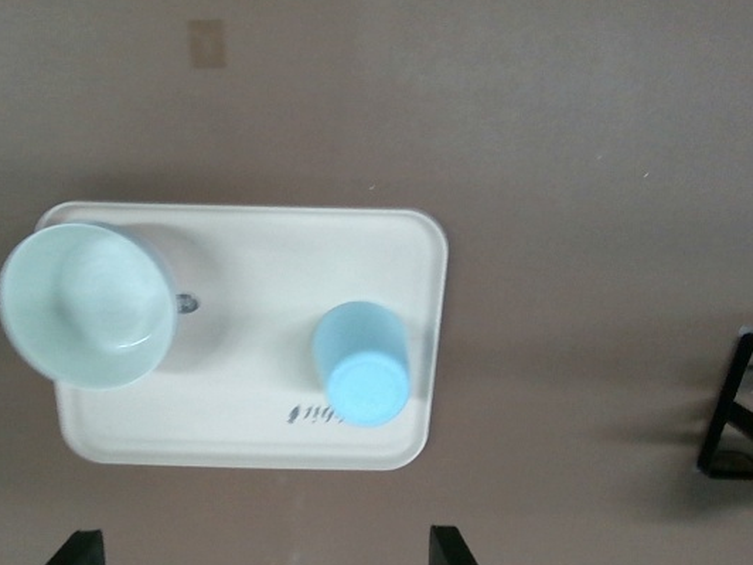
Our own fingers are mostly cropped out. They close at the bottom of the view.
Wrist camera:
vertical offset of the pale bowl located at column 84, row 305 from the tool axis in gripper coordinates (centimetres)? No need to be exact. up 6
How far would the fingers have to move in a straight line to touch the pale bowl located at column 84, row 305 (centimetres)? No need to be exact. 30
